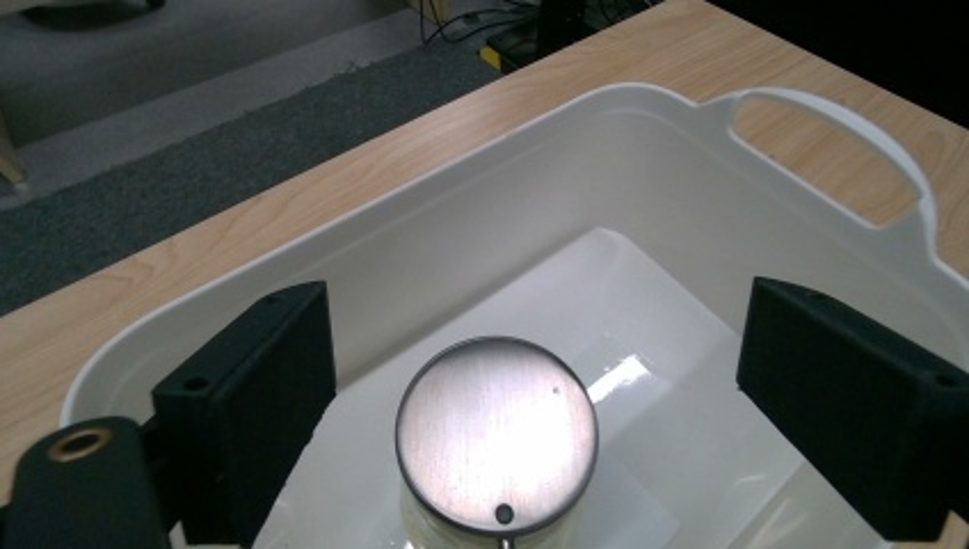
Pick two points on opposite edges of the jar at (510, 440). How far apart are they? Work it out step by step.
True size ~ 5.0 cm
Edge pixels: (400, 404), (593, 468)
Size in pixels = sqrt((593 - 400)**2 + (468 - 404)**2) = 203 px
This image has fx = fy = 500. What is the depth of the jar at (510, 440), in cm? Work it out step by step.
Distance = focal length * true size / size in pixels = 500 * 5.0 / 203 = 12.3 cm
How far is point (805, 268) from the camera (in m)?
0.208
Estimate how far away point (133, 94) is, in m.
1.388
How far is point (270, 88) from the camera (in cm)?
140.9
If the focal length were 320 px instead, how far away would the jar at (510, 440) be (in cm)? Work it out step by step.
Distance = focal length * true size / size in pixels = 320 * 5.0 / 203 = 7.9 cm
